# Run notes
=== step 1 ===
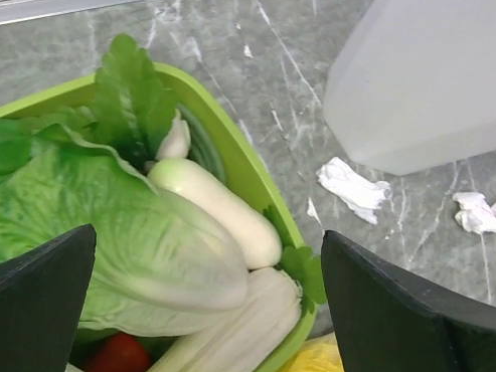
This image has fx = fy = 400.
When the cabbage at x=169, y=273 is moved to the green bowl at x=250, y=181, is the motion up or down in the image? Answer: Up
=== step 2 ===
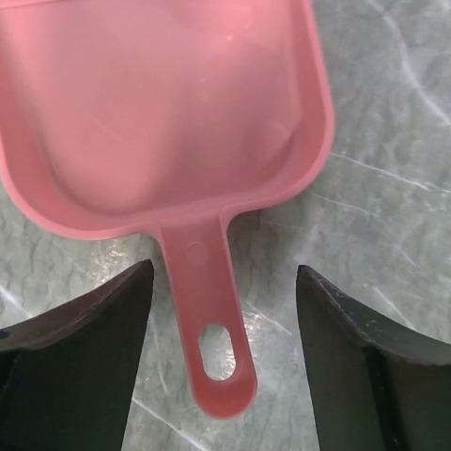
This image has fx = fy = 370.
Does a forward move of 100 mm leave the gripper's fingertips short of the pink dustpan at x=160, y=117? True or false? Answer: False
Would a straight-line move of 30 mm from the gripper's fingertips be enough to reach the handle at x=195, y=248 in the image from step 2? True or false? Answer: True
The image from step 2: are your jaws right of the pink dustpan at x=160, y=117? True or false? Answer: True
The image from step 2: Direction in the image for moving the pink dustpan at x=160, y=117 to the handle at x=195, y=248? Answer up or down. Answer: Down
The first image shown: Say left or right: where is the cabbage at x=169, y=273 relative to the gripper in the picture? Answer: Left
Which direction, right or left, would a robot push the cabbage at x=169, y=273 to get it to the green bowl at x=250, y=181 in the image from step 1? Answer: Right
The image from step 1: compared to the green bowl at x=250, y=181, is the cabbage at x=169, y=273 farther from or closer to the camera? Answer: Closer
